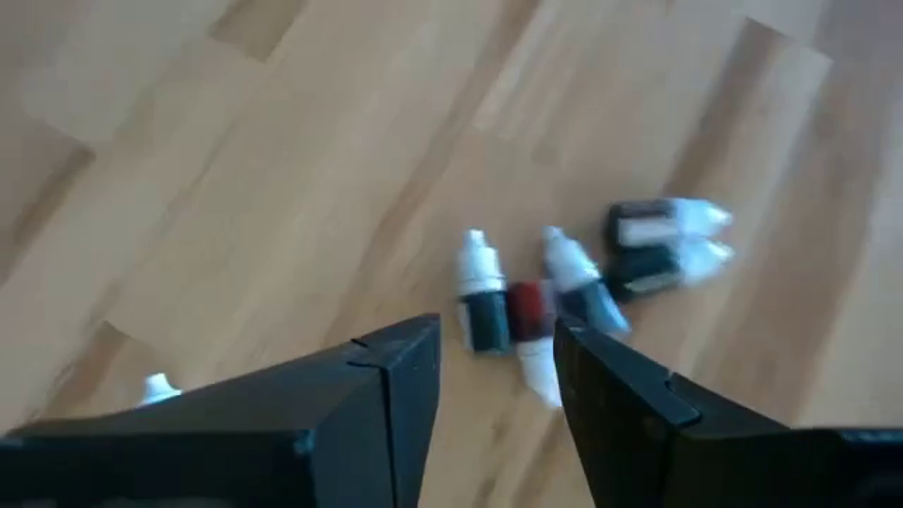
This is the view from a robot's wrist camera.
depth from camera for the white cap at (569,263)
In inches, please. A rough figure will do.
Its depth is about 7 inches.
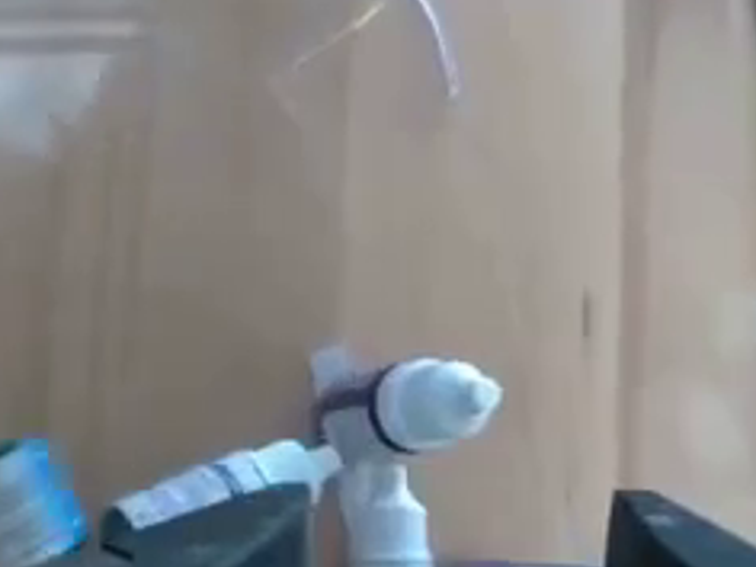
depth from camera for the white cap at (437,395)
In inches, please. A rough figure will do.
Its depth is about 8 inches.
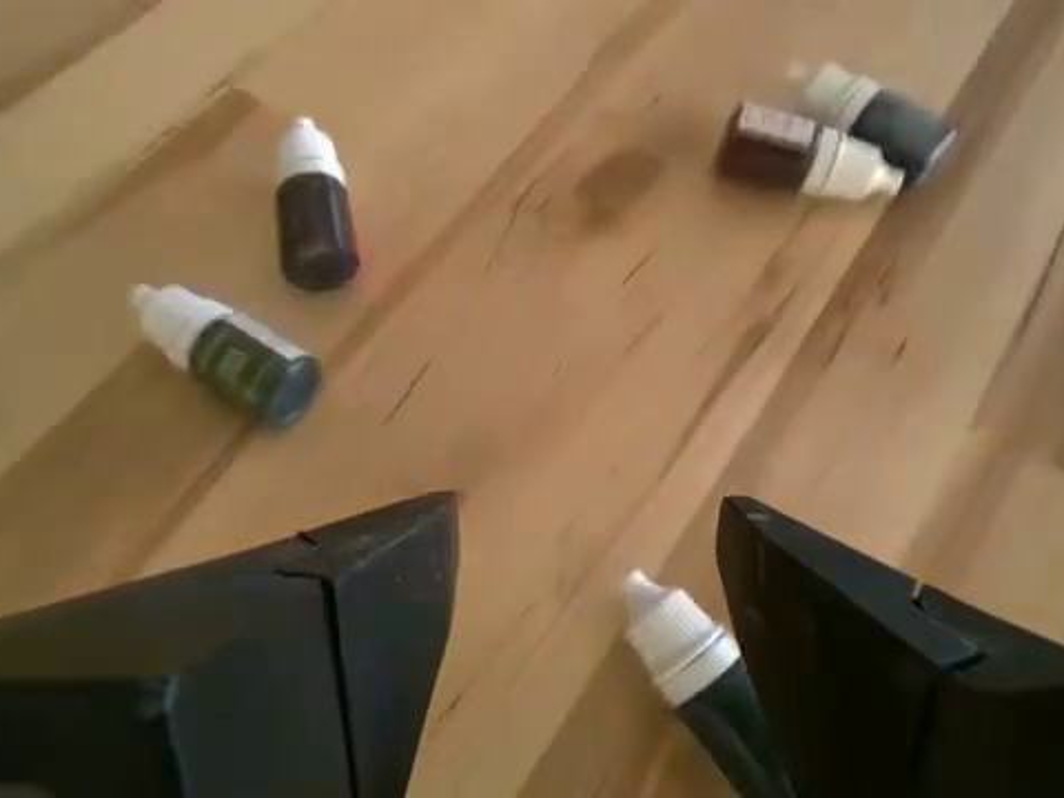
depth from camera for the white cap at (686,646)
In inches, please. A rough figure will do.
Its depth is about 6 inches.
